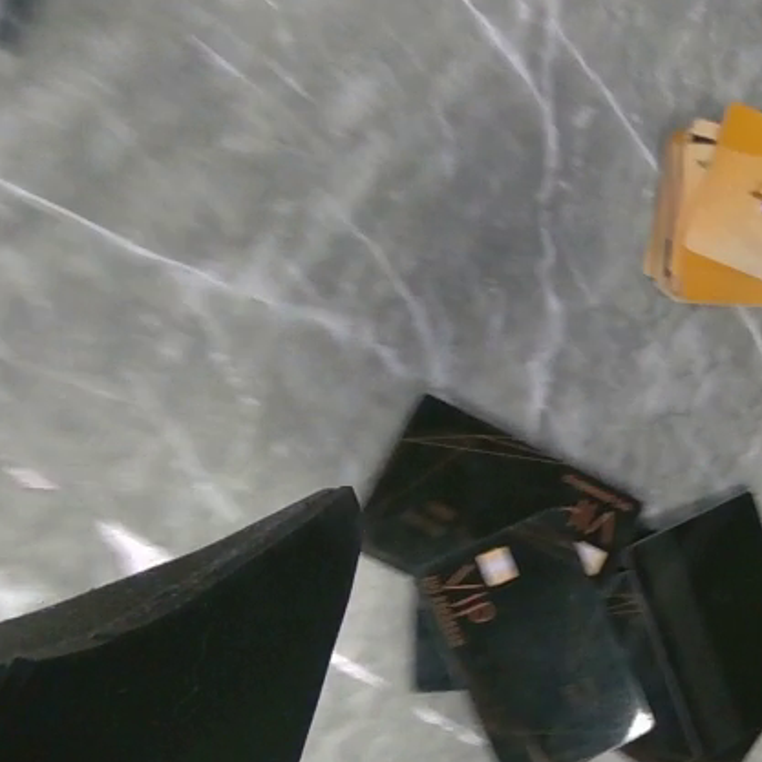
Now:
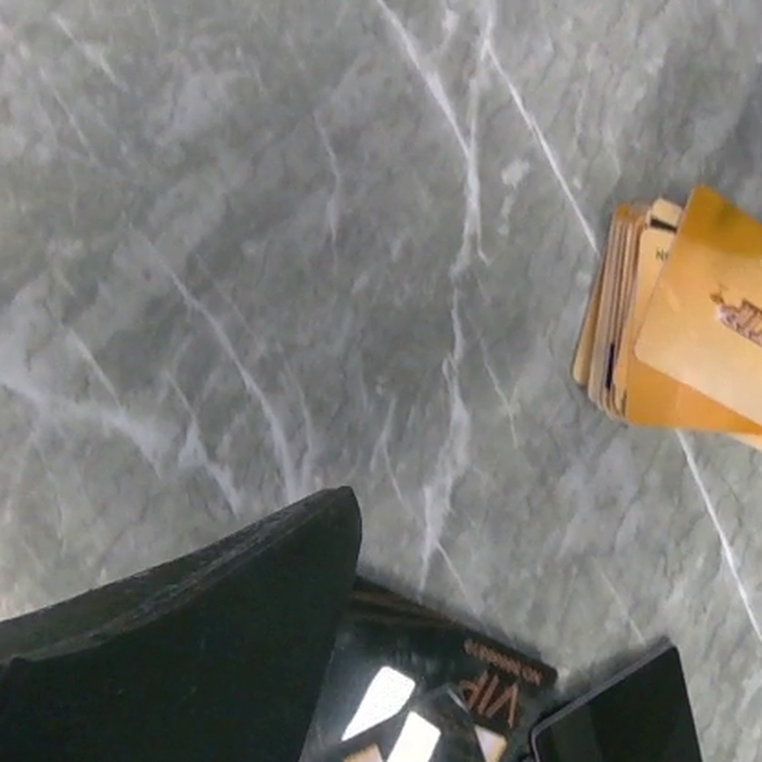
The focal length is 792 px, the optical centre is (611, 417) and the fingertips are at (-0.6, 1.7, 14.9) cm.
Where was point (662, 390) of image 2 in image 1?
[713, 274]
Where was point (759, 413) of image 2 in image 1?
out of view
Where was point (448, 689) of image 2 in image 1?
[553, 511]
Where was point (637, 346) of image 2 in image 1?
[686, 239]
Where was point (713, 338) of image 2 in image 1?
[756, 228]
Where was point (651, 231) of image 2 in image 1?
[693, 145]
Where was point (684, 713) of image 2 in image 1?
out of view
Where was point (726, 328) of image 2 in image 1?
out of view
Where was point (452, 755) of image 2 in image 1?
[559, 562]
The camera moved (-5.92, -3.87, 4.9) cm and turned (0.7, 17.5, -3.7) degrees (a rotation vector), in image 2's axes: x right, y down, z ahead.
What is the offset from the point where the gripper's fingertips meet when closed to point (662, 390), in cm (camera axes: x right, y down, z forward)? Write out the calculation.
Match in image 1: (713, 274)
Lens distortion: small
With the camera's turn undone = (713, 274) rotated by (-0.7, -17.5, 3.7) degrees = (478, 282)
Shift in x = 478 − 662 = -184 px
Pixels from centre = 478 − 611 = -133 px
Depth = (focal length × move right − pixels from centre × move ahead) ÷ shift = (792 × (-5.92) − (-133) × 4.9) ÷ (-184) = (-4688.64 − (-651.7)) ÷ (-184) = -4036.94 ÷ (-184) = 21.9 cm
Right of the camera = (x − centre x) × depth ÷ focal length = (662 − 611) × 21.9 ÷ 792 = 1.4 cm
Down from the camera = (y − centre y) × depth ÷ focal length = (390 − 417) × 21.9 ÷ 792 = -0.7 cm
From the fingertips = (right, down, depth) − fingertips = (1.4, -0.7, 21.9) − (-0.6, 1.7, 14.9) = (2.0, -2.4, 7.0) cm
Between the fingers? no
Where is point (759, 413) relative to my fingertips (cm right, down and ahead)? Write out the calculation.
Match in image 1: out of view, so can't triangulate
Estimated depth ≈ 23.6 cm
Right of the camera = (x − centre x) × depth ÷ focal length = (759 − 611) × 23.6 ÷ 792 = 4.4 cm
Down from the camera = (y − centre y) × depth ÷ focal length = (413 − 417) × 23.6 ÷ 792 = -0.1 cm
From the fingertips = (right, down, depth) − fingertips = (4.4, -0.1, 23.6) − (-0.6, 1.7, 14.9) = (5.0, -1.8, 8.7) cm
Between the fingers? no
